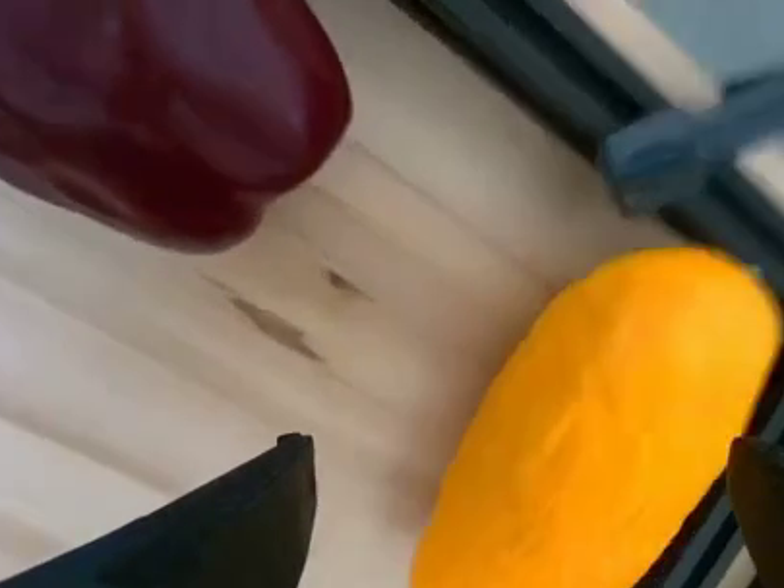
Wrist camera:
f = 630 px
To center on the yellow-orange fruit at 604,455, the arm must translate right.
